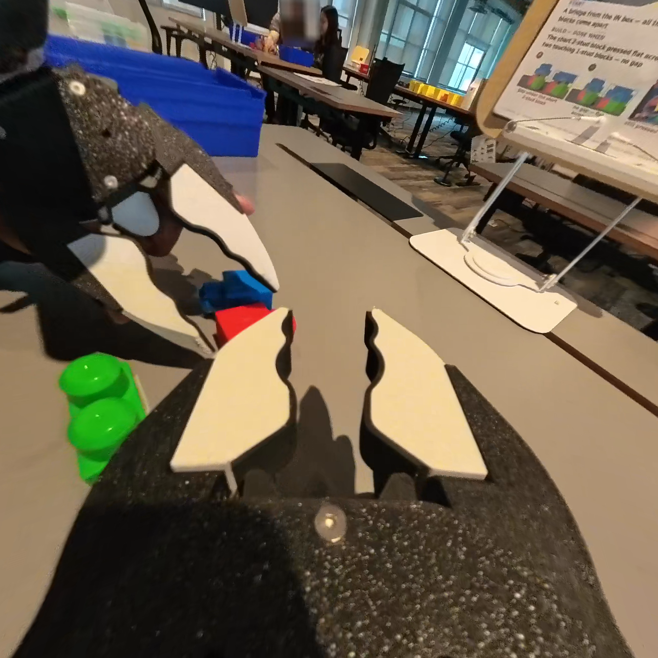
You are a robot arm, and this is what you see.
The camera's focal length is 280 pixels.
Prompt: which one closer to camera, the spot at pixel (368, 90) or the blue bin seen at (185, 103)? Reply in plain English.
Response: The blue bin seen at (185, 103) sits closer.

Prompt: The spot at pixel (11, 66) vs the spot at pixel (617, 575): is the first one farther from the camera? (yes/no)
Response: No

Prompt: Does the spot at pixel (195, 46) lie farther from the camera than the spot at pixel (83, 240)? (yes/no)
Response: Yes

Prompt: What's the range from the camera to the spot at pixel (355, 67), in cm? Reply in plain English.
Response: Roughly 460.8 cm.

